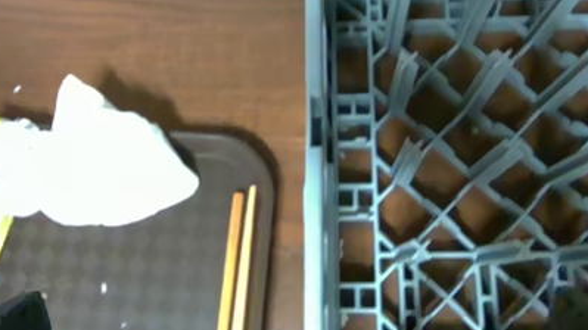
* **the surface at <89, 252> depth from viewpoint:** 14.0 in
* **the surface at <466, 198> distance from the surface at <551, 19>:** 5.3 in
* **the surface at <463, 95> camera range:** 13.9 in
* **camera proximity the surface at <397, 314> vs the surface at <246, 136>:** the surface at <397, 314>
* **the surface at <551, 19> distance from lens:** 12.6 in
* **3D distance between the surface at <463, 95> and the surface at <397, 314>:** 6.5 in
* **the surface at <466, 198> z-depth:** 13.1 in
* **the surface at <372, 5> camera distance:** 14.5 in
